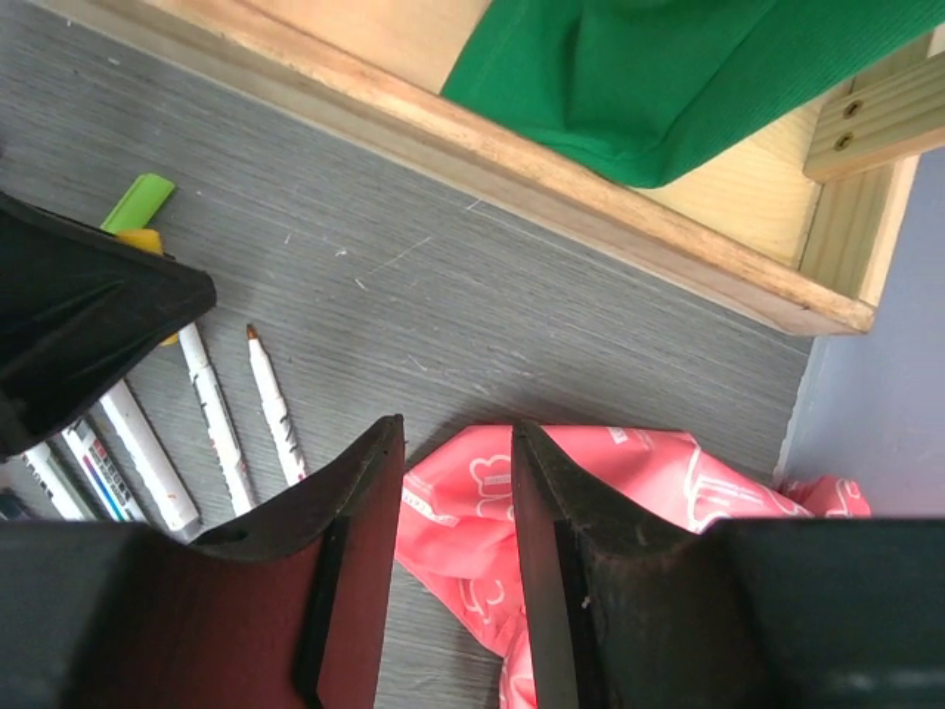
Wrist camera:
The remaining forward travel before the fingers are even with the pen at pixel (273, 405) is 7.5 centimeters.
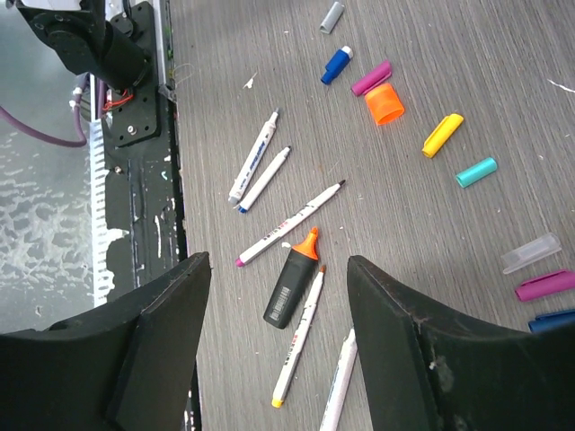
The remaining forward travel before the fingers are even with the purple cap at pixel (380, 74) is 23.9 centimeters.
